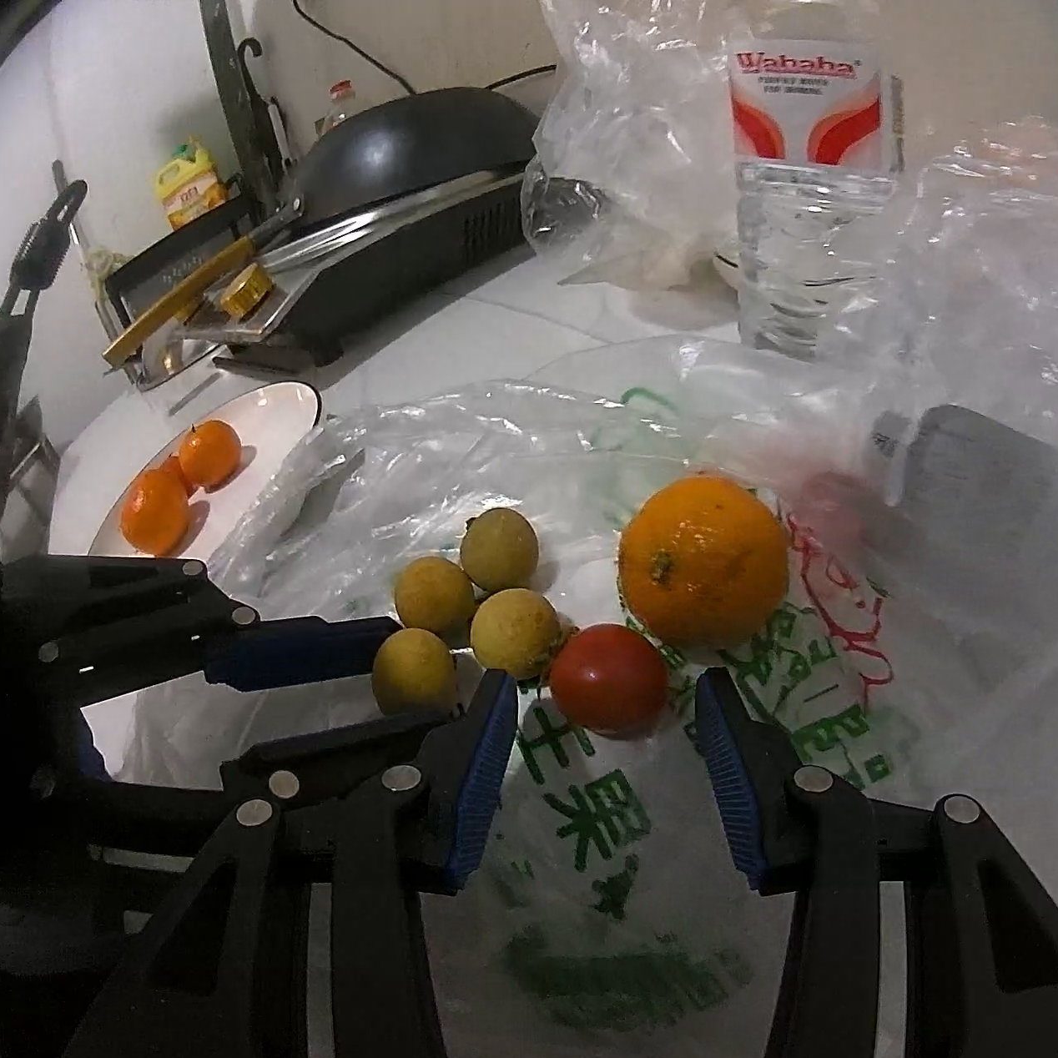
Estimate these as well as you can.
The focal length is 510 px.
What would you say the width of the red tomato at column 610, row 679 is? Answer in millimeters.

28

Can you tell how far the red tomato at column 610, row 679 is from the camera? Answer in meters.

0.117

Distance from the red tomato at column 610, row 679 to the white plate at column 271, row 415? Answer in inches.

10.1

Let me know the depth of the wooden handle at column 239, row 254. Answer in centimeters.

32.8

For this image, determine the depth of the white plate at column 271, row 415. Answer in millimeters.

247

